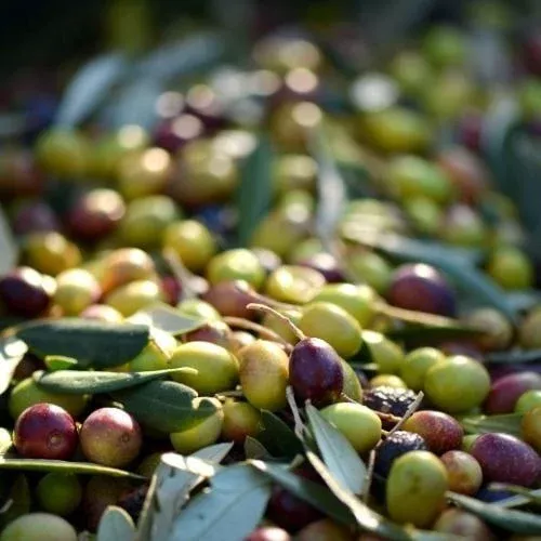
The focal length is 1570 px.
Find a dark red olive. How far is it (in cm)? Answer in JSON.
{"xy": [422, 290], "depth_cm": 49.1}
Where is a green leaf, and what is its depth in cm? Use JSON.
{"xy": [437, 260], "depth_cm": 52.7}
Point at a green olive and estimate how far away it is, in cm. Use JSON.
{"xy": [332, 327], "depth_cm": 43.1}
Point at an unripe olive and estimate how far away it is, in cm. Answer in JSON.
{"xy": [417, 488], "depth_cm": 37.8}
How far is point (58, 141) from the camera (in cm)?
60.1
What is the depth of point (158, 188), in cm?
57.1
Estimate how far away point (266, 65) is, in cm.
68.5
